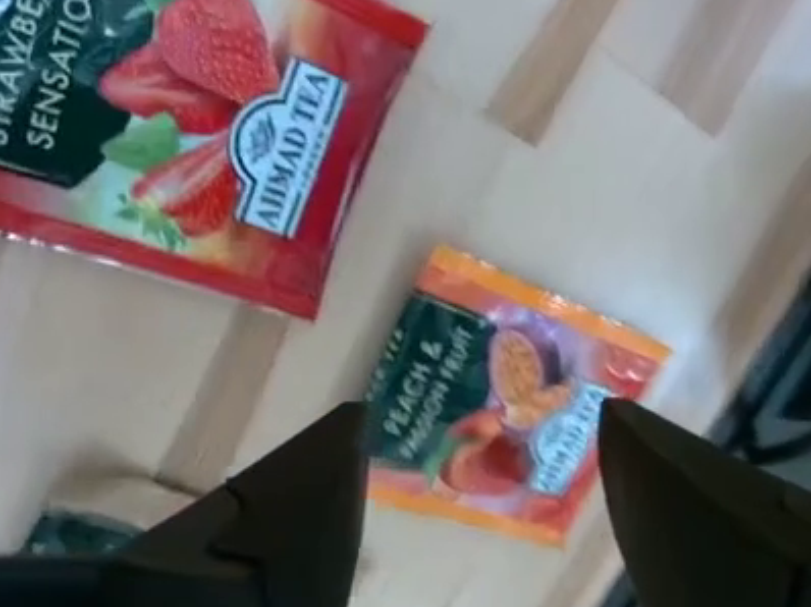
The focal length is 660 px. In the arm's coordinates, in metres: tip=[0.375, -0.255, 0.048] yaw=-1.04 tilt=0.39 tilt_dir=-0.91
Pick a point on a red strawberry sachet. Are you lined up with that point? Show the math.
Red strawberry sachet: at (164, 78)
Going straight down, the gripper lands at: (393, 346)
Error right in the image ≈ -0.043 m
Error up in the image ≈ 0.058 m
Image right, in the arm's axes = (cos(yaw), sin(yaw)) = (cos(-1.04), sin(-1.04)) = (0.506, -0.862)
Image up, in the arm's axes = (-sin(yaw), cos(yaw)) = (0.862, 0.506)
Move = error right × image right + error up × image up = -0.043 × (0.506, -0.862) + 0.058 × (0.862, 0.506) = (0.028, 0.066) m
Goal = tip + move = (0.375, -0.255) + (0.028, 0.066) = (0.403, -0.189) m
Length of the move = √(0.028² + 0.066²) = 0.072 m
Lined up (within 0.02 m)? 0.072 ≥ 0.02, so no
